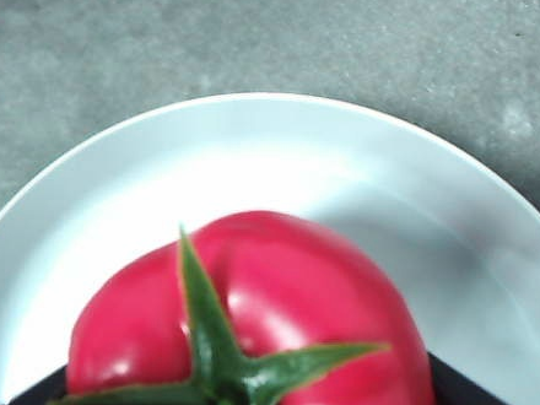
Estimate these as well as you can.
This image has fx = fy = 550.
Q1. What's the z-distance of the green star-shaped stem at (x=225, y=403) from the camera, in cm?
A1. Around 8.0 centimetres.

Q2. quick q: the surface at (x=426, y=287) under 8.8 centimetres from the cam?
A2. Nope.

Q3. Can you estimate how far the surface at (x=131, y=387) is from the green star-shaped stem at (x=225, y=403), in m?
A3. Around 0.014 metres.

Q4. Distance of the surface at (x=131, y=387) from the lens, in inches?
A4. Around 3.2 inches.

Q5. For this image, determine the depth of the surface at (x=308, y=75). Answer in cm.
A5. Around 16.6 centimetres.

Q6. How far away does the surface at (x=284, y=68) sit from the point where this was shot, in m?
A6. Around 0.168 metres.

